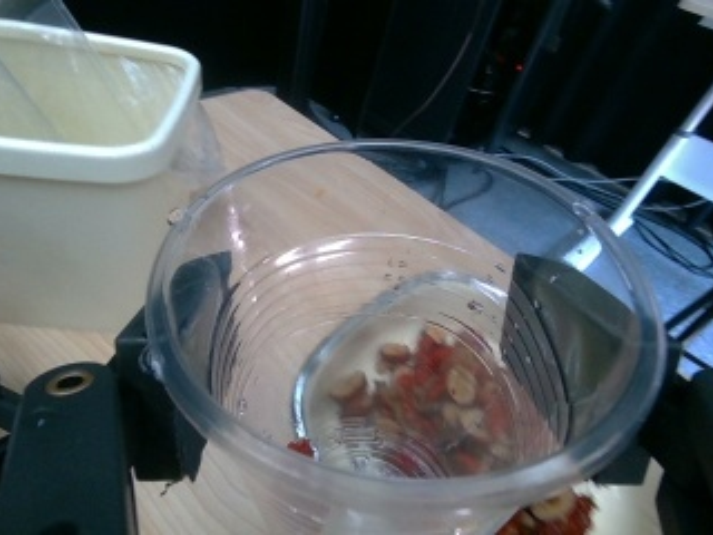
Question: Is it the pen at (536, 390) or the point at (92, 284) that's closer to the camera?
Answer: not found

Question: Point to any tub, then give the depth in metres.
Answer: (30, 168), 0.223 m

